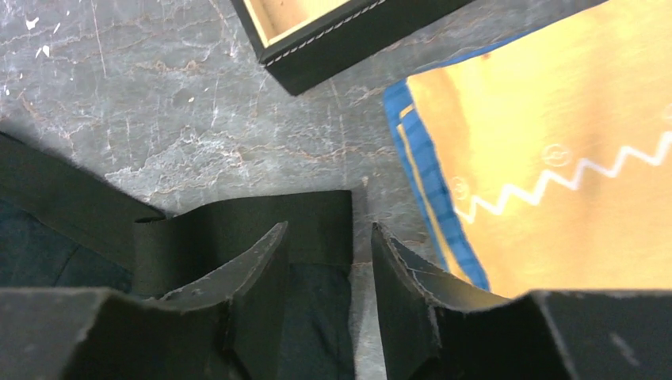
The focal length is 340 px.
Distance from the fingertips to the fabric @ (530, 124): 10.6 centimetres.
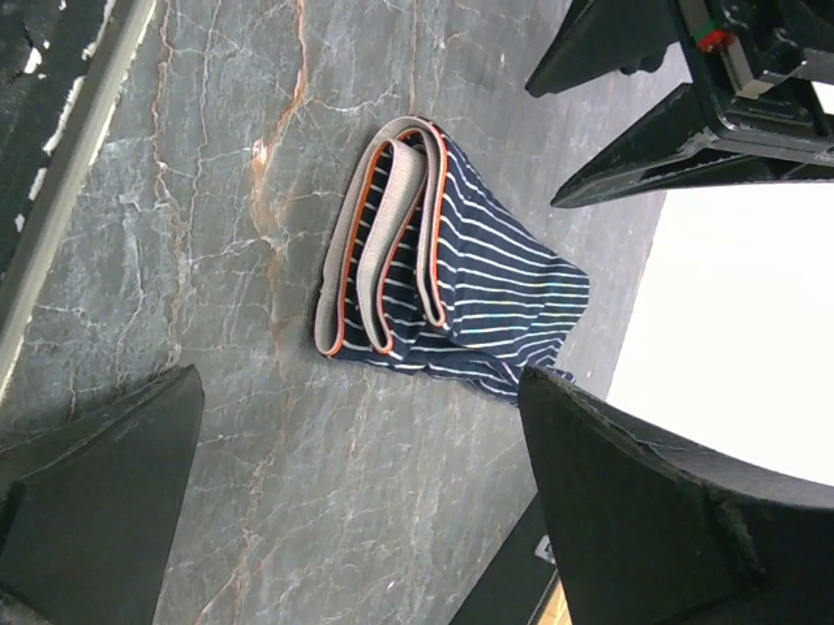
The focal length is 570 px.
Distance from the fingertips to the striped cloth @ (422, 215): 5.7 centimetres.
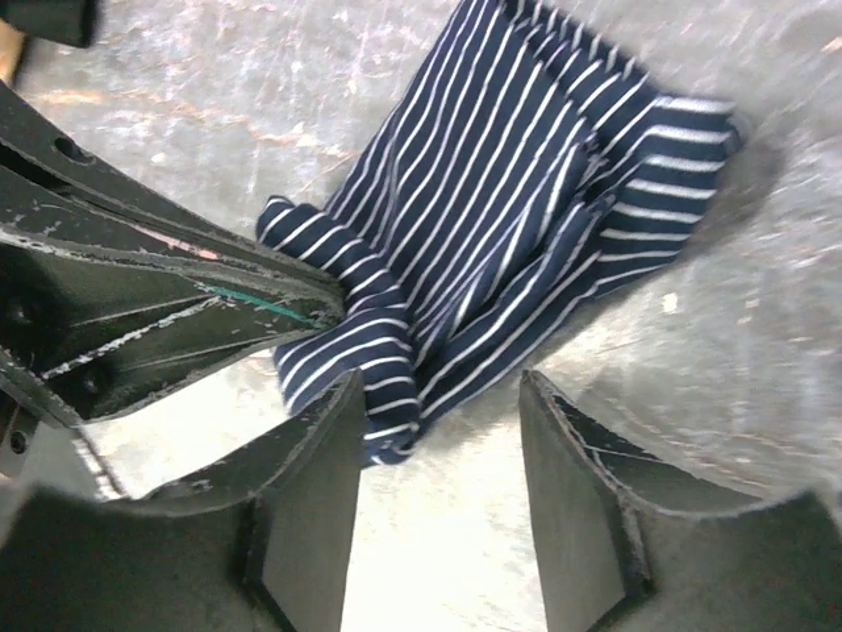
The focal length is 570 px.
Distance from the fingertips to the striped fabric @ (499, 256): 3.7 centimetres.
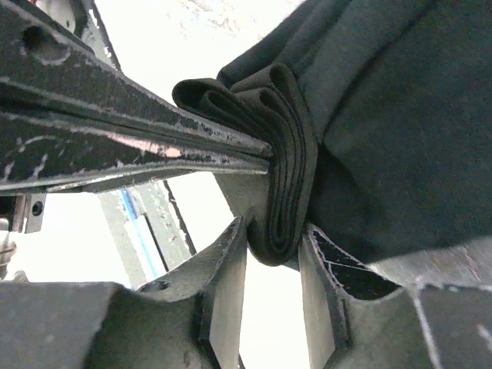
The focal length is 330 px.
Distance from the fingertips to the fabric @ (451, 88): 8.7 centimetres.
